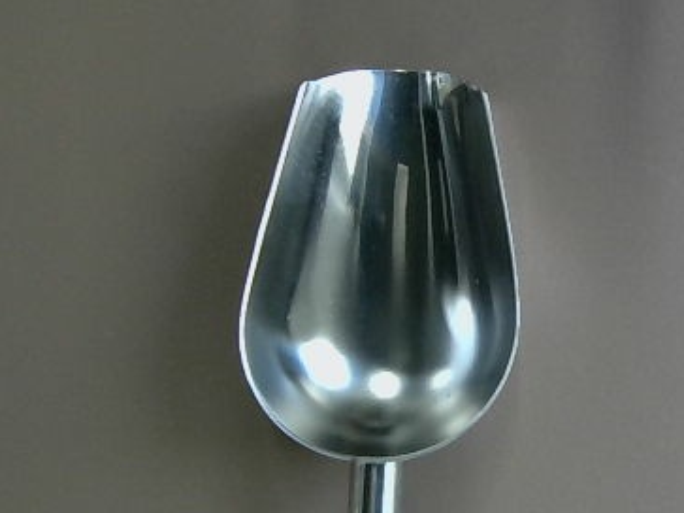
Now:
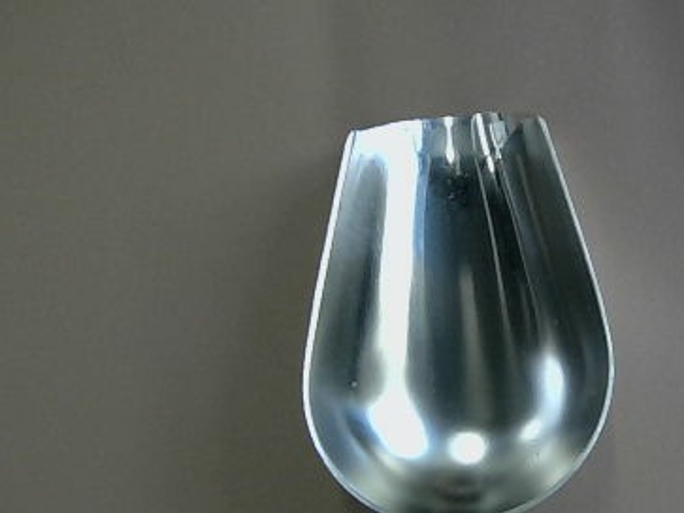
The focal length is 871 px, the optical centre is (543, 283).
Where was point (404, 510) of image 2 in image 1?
[321, 440]
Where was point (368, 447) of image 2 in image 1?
[295, 379]
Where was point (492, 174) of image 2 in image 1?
[435, 131]
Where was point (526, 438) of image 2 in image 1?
[437, 385]
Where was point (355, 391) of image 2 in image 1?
[287, 326]
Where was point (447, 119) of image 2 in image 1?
[398, 74]
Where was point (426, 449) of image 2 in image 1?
[348, 383]
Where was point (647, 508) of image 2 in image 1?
[540, 449]
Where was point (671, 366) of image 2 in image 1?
[578, 330]
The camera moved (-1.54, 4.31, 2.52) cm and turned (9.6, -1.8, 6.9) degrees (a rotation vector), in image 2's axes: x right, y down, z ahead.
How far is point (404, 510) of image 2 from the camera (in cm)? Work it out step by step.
In image 1: (321, 440)
Lens distortion: small
Corrected for the turn = (321, 440) rotated by (-9.6, 1.8, -6.9) degrees = (370, 620)
Shift in y = 620 − 510 = 110 px
Pixels from centre = 620 − 283 = 337 px
Depth = (focal length × move down − pixels from centre × move ahead) ÷ shift = (871 × 4.31 − 337 × 2.52) ÷ 110 = (3754.01 − 849.24) ÷ 110 = 2904.77 ÷ 110 = 26.4 cm
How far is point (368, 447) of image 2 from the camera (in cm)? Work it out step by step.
In image 1: (295, 379)
Lens distortion: small
Corrected for the turn = (295, 379) rotated by (-9.6, 1.8, -6.9) degrees = (339, 558)
Shift in y = 558 − 447 = 111 px
Pixels from centre = 558 − 283 = 275 px
Depth = (focal length × move down − pixels from centre × move ahead) ÷ shift = (871 × 4.31 − 275 × 2.52) ÷ 111 = (3754.01 − 693) ÷ 111 = 3061.01 ÷ 111 = 27.6 cm
